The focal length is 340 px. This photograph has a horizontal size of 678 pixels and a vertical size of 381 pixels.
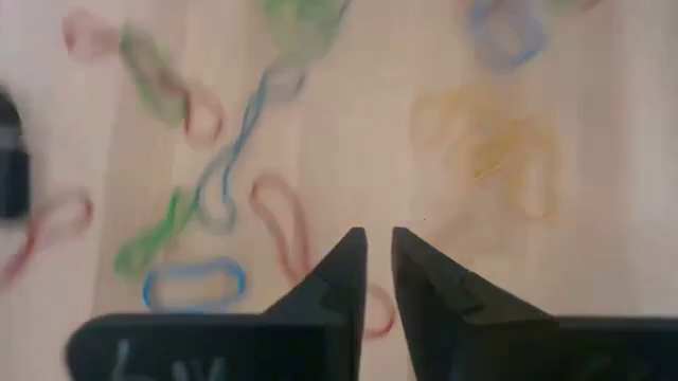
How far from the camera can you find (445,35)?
285mm

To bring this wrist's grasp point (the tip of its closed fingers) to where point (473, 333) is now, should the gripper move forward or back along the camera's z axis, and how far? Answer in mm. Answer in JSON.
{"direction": "back", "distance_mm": 55}

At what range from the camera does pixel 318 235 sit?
10.18 inches

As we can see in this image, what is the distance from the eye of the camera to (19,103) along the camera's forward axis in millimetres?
248

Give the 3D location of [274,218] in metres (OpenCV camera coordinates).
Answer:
(-0.047, 0.024, 0.257)

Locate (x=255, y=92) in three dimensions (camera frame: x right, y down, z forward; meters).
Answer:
(-0.063, -0.073, 0.265)

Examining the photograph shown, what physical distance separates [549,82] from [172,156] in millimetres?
313

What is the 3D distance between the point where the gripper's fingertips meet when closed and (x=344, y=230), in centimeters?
15.3

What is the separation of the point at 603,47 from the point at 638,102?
57mm

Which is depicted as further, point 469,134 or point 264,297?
point 469,134

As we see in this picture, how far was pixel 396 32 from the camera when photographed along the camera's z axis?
0.281 meters

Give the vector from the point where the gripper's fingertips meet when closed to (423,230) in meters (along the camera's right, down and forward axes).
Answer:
(0.057, 0.016, 0.158)

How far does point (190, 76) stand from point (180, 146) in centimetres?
5.5

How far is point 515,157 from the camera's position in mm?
280

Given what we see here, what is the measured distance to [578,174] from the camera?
28.4 cm

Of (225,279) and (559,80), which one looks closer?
(225,279)

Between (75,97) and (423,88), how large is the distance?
26.6 cm

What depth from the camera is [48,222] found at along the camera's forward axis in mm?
242

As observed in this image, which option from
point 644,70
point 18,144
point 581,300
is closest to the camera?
point 18,144

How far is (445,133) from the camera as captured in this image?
276 millimetres

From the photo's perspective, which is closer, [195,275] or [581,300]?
[195,275]

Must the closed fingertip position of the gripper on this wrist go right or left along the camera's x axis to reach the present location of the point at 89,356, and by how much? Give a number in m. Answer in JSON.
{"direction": "left", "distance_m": 0.036}

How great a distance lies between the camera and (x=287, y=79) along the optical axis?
26.8 cm

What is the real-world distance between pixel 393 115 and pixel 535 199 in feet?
0.444

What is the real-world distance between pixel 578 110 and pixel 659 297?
0.168 metres

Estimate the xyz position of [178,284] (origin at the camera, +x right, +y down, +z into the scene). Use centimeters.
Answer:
(-11.5, 7.1, 24.6)

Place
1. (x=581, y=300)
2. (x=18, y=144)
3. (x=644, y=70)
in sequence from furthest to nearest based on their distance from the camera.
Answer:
(x=644, y=70) → (x=581, y=300) → (x=18, y=144)
